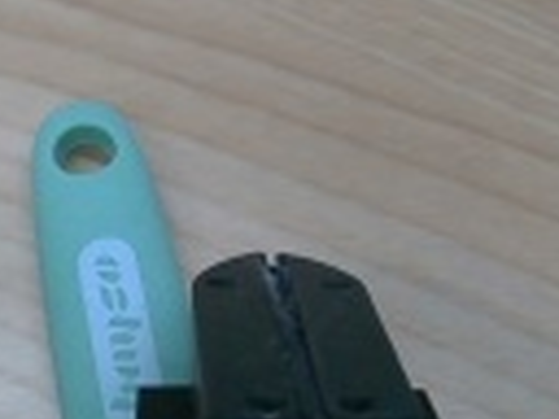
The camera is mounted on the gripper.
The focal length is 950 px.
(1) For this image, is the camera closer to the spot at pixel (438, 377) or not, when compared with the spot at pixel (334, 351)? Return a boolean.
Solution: False
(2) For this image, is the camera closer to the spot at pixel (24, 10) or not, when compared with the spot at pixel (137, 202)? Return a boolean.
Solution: False
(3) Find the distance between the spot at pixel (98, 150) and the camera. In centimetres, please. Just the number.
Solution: 13.0
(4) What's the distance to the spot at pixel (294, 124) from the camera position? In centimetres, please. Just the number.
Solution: 13.5
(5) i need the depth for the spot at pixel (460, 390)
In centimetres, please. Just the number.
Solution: 11.9
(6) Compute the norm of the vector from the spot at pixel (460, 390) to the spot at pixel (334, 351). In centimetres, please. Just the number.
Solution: 4.1
